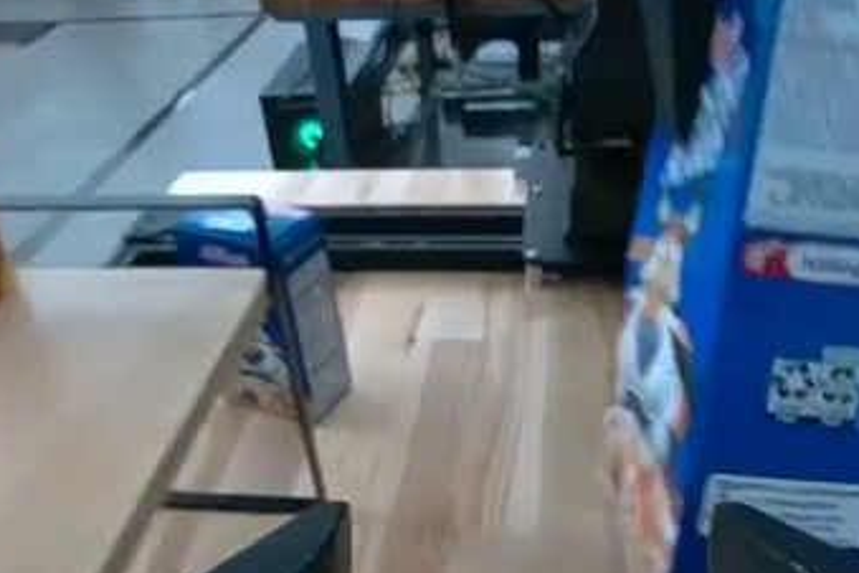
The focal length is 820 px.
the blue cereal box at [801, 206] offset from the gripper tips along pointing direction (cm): 4.5
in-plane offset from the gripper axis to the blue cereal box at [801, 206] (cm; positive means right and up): (4.6, 3.9)
